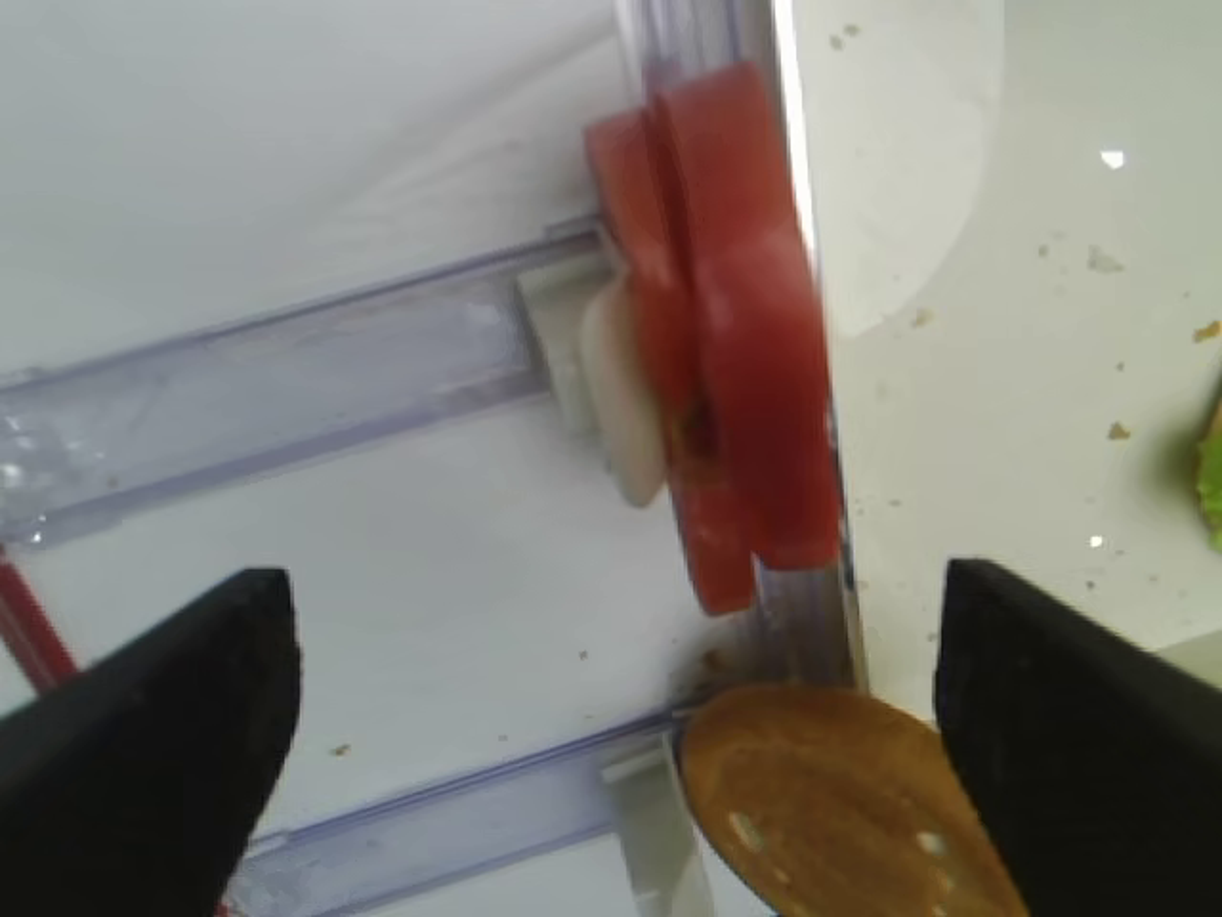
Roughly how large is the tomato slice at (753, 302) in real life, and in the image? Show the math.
Physical size ≈ 8.3 cm
Endpoints: (714, 73), (800, 566)
Size in pixels = √((800 − 714)² + (566 − 73)²) = 500 px
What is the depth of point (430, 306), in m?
0.198
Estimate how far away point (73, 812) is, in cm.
6.8
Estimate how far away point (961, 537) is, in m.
0.247
